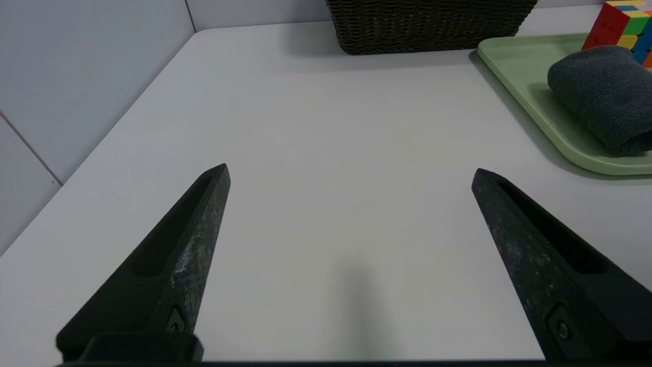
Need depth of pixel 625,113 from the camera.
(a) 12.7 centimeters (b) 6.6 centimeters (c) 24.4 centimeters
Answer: (c) 24.4 centimeters
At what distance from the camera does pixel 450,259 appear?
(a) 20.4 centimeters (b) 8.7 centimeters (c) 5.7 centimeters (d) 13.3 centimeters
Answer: (a) 20.4 centimeters
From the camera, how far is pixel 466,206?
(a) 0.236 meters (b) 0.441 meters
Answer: (a) 0.236 meters
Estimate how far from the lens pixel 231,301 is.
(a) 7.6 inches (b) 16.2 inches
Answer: (a) 7.6 inches
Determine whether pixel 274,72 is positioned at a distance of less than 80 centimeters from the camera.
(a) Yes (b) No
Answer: (a) Yes
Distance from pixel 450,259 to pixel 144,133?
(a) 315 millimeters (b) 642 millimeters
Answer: (a) 315 millimeters
